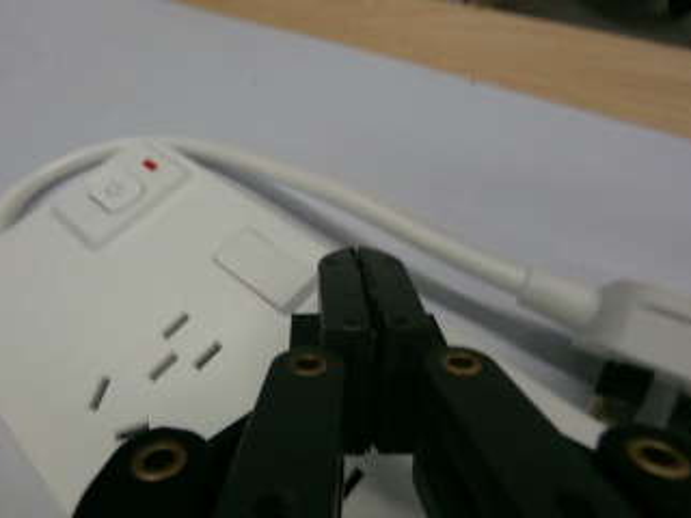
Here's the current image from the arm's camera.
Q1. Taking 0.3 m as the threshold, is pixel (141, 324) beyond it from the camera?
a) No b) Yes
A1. a) No

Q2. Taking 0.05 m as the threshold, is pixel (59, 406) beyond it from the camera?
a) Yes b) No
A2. a) Yes

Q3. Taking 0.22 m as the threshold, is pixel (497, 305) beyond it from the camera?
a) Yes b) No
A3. b) No

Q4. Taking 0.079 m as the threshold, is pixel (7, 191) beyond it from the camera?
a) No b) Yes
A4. b) Yes

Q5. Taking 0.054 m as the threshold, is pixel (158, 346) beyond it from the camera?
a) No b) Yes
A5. b) Yes

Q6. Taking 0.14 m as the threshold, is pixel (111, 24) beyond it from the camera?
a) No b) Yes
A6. b) Yes

